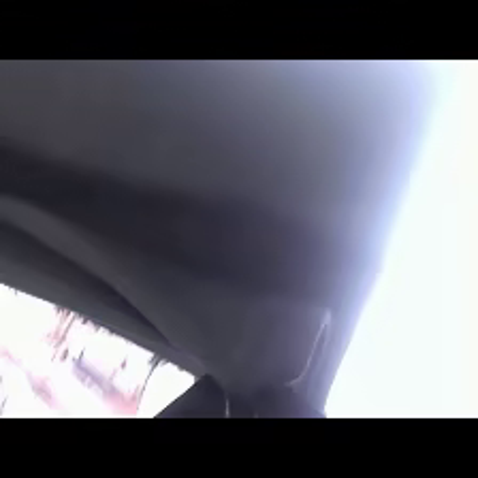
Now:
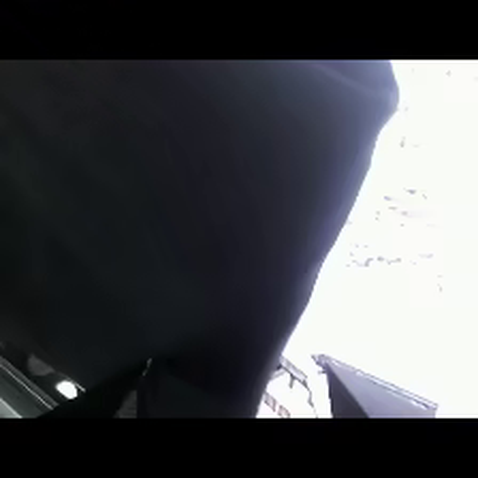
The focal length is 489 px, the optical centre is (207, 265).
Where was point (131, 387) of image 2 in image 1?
on the gripper
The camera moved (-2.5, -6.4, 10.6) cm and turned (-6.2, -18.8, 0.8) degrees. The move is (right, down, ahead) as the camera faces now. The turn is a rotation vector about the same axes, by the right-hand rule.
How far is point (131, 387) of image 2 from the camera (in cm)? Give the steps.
In image 1: it moves with the camera, so can't triangulate
Estimated depth: about 13.9 cm
